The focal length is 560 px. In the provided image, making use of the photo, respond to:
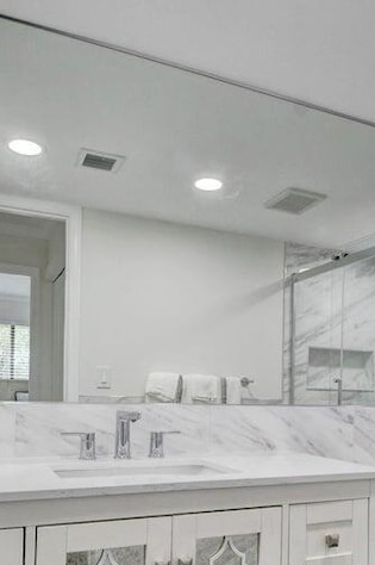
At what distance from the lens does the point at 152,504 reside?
1.16m

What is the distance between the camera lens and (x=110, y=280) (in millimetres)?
1852

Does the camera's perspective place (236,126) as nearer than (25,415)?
No

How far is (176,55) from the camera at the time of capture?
6.56 ft

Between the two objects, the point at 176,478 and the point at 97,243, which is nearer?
the point at 176,478

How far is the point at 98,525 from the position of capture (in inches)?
43.7

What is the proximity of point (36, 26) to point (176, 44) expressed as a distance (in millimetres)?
422

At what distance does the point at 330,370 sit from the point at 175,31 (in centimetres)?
127

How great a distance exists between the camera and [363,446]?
2111 millimetres

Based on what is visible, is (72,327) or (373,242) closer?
(72,327)

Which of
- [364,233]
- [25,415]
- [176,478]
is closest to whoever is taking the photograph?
[176,478]

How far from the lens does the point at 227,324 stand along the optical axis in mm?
1991

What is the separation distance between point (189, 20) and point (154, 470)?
52.0 inches

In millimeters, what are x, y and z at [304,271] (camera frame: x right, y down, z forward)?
(449, -34, 2171)

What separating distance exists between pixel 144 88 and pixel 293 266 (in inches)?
31.0

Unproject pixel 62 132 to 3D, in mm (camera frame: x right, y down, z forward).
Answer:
(-381, -441, 1877)

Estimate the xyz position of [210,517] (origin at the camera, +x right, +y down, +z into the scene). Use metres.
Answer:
(0.05, 0.54, 1.21)

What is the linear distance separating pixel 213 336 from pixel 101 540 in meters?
0.96

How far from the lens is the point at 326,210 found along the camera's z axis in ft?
7.50

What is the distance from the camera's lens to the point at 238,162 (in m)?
2.13

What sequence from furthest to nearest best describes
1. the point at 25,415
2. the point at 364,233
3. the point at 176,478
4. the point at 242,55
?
the point at 364,233, the point at 242,55, the point at 25,415, the point at 176,478

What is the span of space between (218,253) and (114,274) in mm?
393

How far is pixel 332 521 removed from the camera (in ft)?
4.35
